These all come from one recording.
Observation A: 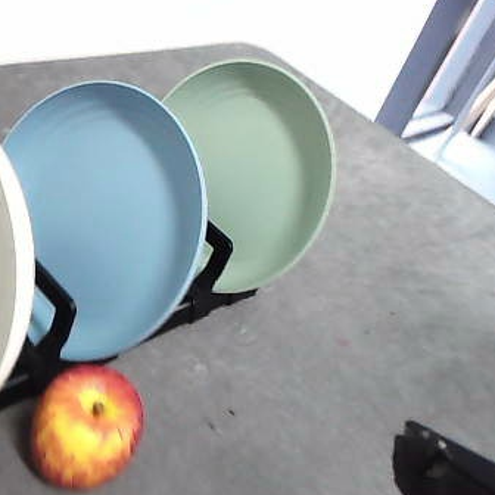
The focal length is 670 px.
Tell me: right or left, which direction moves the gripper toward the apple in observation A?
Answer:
left
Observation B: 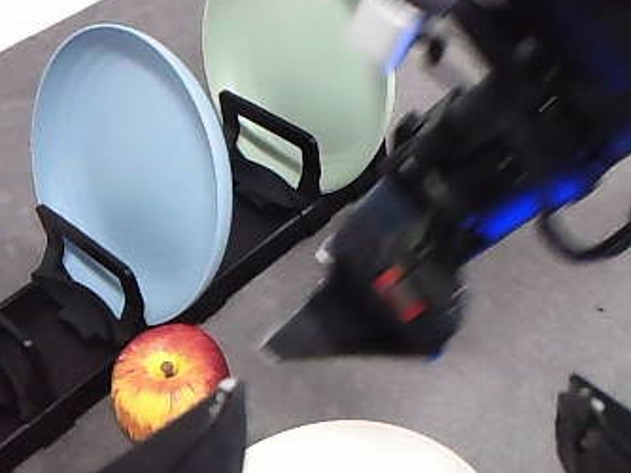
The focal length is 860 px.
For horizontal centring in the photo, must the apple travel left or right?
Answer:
right
